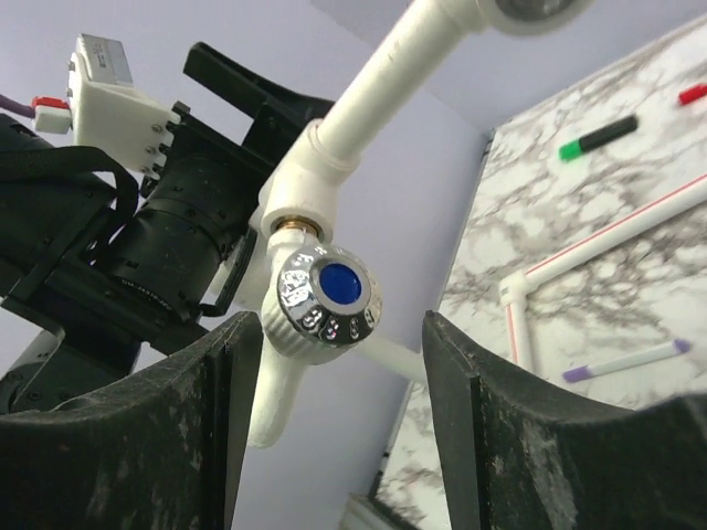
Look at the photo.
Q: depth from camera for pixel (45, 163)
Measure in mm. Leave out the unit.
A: 195
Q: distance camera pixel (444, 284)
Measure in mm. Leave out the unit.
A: 772
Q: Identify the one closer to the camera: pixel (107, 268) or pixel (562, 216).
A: pixel (107, 268)
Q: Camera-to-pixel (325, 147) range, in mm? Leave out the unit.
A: 210
